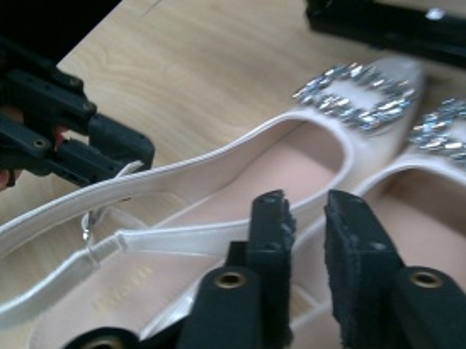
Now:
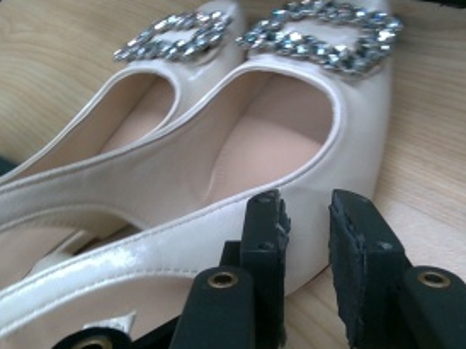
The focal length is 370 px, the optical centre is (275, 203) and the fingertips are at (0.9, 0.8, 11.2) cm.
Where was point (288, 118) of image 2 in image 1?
[442, 209]
